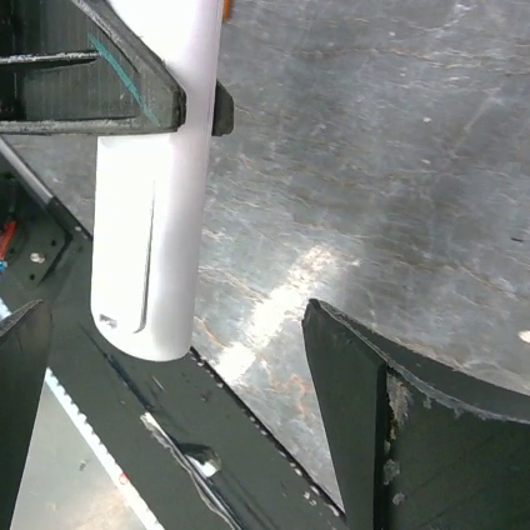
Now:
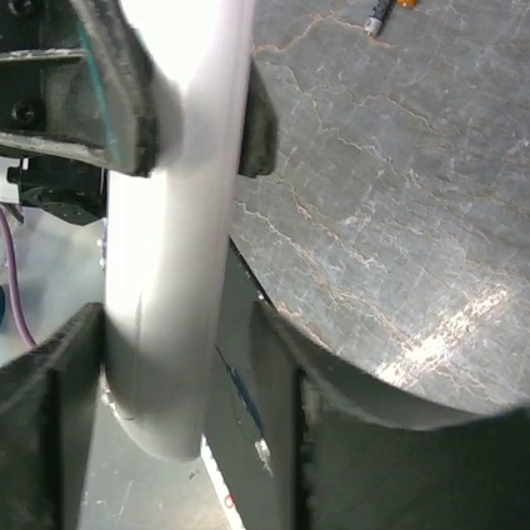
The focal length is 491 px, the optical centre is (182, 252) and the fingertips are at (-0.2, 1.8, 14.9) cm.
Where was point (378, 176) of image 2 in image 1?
[216, 163]
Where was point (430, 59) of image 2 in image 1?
[245, 63]
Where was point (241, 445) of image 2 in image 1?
[128, 423]
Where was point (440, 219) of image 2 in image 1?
[270, 192]
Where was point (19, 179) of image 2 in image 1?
out of view
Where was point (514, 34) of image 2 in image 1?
[303, 43]
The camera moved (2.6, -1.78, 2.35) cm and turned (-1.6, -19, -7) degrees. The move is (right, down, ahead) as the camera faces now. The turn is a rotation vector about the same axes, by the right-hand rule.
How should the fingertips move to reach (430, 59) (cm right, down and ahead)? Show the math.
In image 1: (245, 63)
Lens distortion: small, but the point shifts too little to triangulate reliably
Depth by eye ≈ 30.1 cm
Right of the camera ≈ 15.4 cm
Down from the camera ≈ -12.0 cm
Offset = (right, down, depth) - fingertips = (15.4, -12.0, 30.1) - (-0.2, 1.8, 14.9) = (15.6, -13.8, 15.2) cm
Between the fingers? no
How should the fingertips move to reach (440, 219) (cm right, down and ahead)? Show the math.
In image 1: (270, 192)
Lens distortion: small
Corrected for the turn = (270, 192) rotated by (1.6, 19, 7) degrees = (465, 193)
Parallax in y = 193 - 219 = -26 px
Pixels from centre = 193 - 252 = -59 px
Depth = (focal length × move down - pixels from centre × move ahead) / parallax = (491 × (-1.78) - (-59) × 2.35) / (-26) = (-873.98 - (-138.65)) / (-26) = -735.33 / (-26) = 28.3 cm
Right of the camera = (x - centre x) × depth / focal length = (440 - 182) × 28.3 / 491 = 14.9 cm
Down from the camera = (y - centre y) × depth / focal length = (219 - 252) × 28.3 / 491 = -1.9 cm
Offset = (right, down, depth) - fingertips = (14.9, -1.9, 28.3) - (-0.2, 1.8, 14.9) = (15.1, -3.7, 13.4) cm
Between the fingers? no
